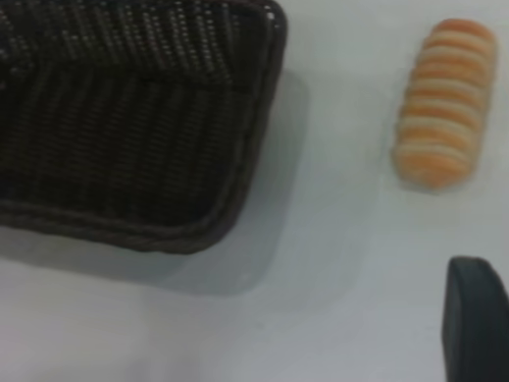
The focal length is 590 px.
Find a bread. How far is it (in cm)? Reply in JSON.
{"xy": [443, 102], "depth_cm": 44.0}
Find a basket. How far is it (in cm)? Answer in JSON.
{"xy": [273, 69], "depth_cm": 40.0}
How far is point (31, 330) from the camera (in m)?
0.429
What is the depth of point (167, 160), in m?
0.473
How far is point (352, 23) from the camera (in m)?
0.540
